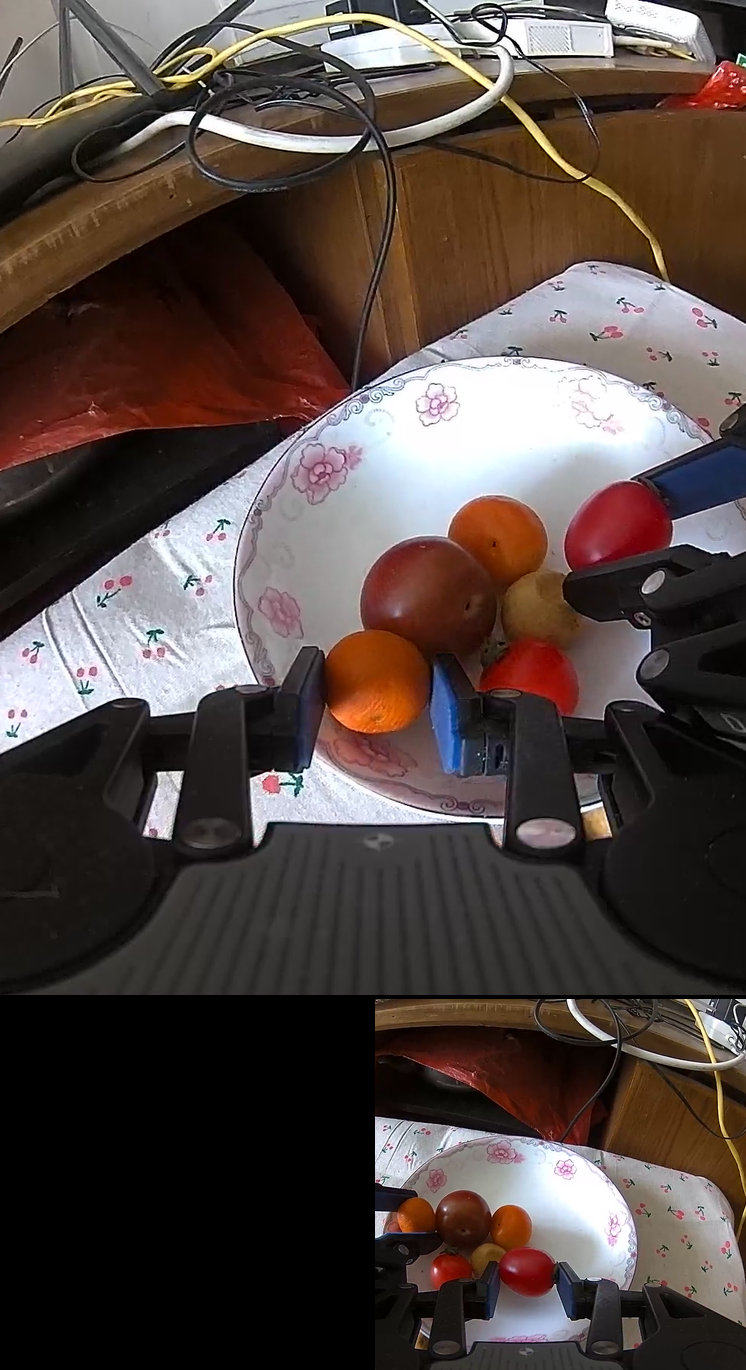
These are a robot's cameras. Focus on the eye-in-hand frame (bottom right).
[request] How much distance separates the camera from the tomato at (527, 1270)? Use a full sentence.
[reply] The tomato at (527, 1270) sits 128mm from the camera.
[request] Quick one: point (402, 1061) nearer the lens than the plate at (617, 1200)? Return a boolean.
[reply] false
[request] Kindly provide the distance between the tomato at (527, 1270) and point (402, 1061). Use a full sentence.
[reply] Point (402, 1061) lies at a distance from the tomato at (527, 1270) of about 354mm.
